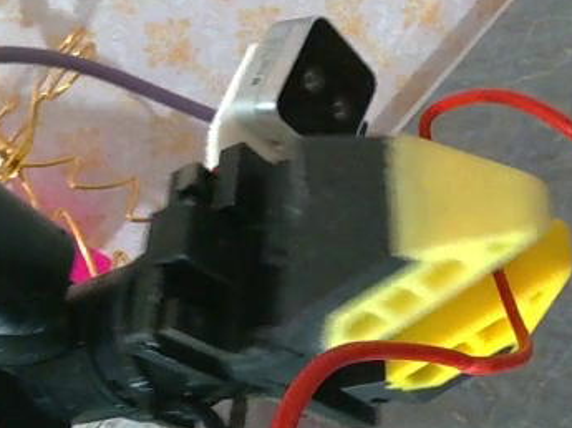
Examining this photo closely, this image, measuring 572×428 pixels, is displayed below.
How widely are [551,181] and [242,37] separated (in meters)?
0.34

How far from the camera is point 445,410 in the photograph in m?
0.45

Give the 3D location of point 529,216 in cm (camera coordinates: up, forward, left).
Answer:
(-0.1, 15.0, -5.6)

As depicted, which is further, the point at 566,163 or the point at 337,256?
the point at 566,163

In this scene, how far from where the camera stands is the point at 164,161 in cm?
69.2

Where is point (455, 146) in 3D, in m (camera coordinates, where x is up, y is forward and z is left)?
(0.061, 0.598, -0.155)

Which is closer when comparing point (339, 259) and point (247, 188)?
point (339, 259)

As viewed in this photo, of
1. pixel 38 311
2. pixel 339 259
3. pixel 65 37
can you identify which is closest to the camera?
pixel 339 259

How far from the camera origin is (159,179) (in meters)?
0.70

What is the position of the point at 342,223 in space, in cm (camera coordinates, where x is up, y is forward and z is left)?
(-0.2, 16.0, -1.4)

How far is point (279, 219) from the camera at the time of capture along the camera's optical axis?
0.18 metres

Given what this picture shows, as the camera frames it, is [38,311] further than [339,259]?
Yes

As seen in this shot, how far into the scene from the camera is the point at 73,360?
222 mm

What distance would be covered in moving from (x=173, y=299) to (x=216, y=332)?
1.5 cm

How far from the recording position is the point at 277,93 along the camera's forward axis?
8.61 inches

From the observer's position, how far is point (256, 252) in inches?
7.29

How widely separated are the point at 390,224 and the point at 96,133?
1.835ft

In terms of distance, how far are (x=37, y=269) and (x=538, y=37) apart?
53.6 cm

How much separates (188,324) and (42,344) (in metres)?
0.07

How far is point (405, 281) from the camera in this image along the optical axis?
14.9cm

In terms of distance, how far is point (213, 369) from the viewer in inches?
7.14

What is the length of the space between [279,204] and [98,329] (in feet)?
0.25

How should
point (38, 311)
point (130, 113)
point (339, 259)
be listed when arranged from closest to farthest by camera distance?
point (339, 259) → point (38, 311) → point (130, 113)
